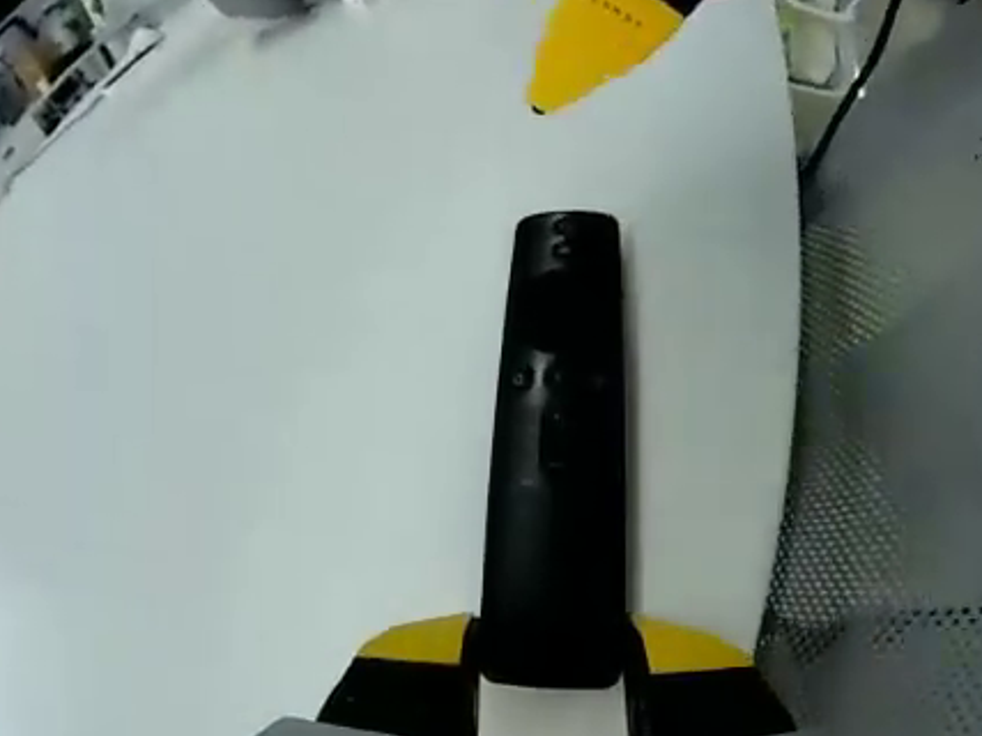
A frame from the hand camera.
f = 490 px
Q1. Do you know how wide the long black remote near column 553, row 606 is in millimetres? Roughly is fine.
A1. Looks like 33mm.

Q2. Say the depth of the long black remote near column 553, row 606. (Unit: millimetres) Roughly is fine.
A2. Somewhere near 104mm.

